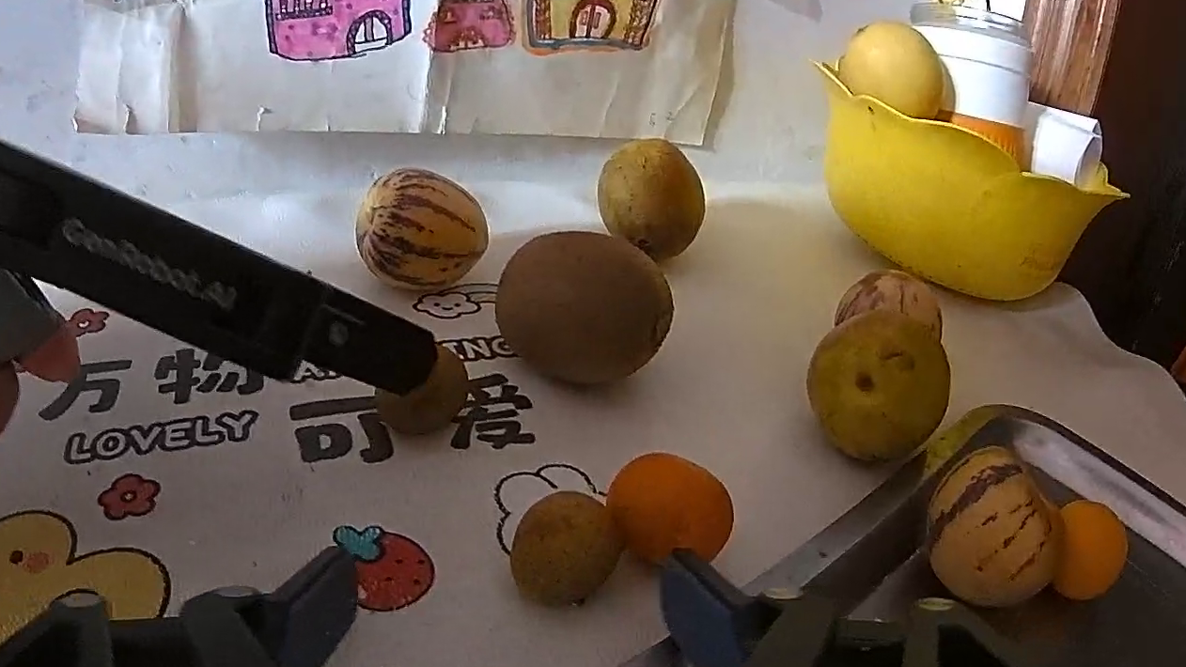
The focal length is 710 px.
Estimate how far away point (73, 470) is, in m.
0.186
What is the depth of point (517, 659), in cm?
15.7
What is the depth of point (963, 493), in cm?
16.5
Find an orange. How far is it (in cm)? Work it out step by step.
Position in the image: (665, 502)
Edges: (608, 508), (732, 508)
Size in pixels = 732 - 608 = 124 px
Actual size: about 3.2 cm
Distance from the camera = focal length * actual size / size in pixels = 710 * 3.2 / 124 = 18.3 cm
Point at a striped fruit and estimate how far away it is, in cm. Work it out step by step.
Position in the image: (419, 230)
Edges: (361, 203), (476, 261)
Size in pixels = sqrt((476 - 361)^2 + (261 - 203)^2) = 129 px
Actual size: about 5.1 cm
Distance from the camera = focal length * actual size / size in pixels = 710 * 5.1 / 129 = 28.1 cm
